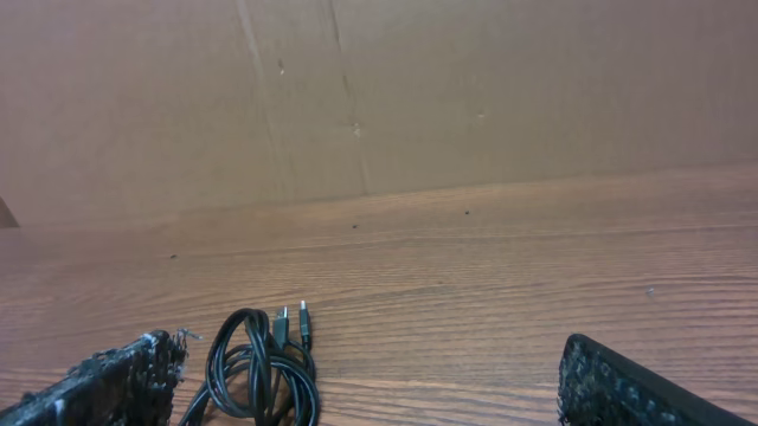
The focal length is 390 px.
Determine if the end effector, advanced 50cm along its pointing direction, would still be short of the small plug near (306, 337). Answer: No
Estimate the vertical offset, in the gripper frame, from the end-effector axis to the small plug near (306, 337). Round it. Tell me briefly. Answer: It's 18cm down in the gripper's frame.
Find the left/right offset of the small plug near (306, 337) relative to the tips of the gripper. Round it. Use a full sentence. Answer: In the left-right direction, the small plug near (306, 337) is displaced from the claw by 7cm to the left.
